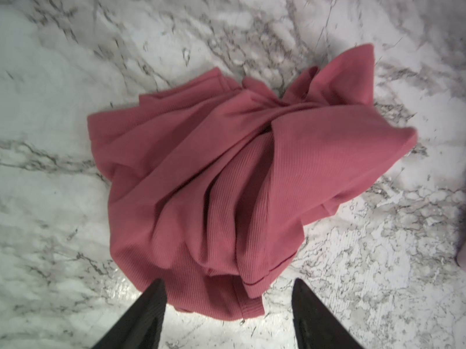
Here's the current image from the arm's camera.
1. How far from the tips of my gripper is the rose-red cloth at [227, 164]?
Around 8.4 centimeters, I'd say.
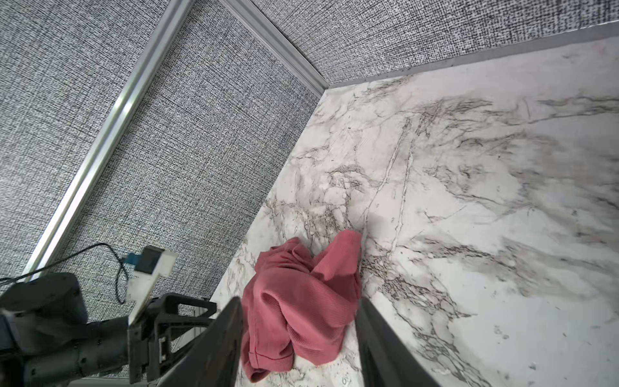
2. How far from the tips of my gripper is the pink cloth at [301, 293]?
Around 18.9 centimeters, I'd say.
